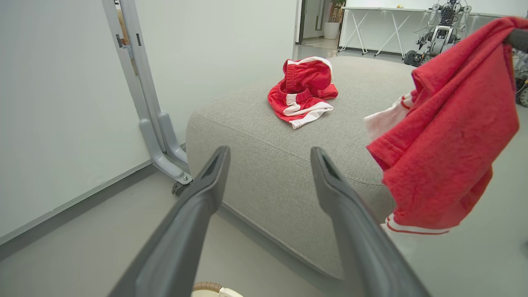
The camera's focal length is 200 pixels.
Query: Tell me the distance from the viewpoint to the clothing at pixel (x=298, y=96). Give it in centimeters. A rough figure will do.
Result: It's about 44 centimeters away.
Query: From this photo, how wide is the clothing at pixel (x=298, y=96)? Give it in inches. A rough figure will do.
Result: About 6 inches across.
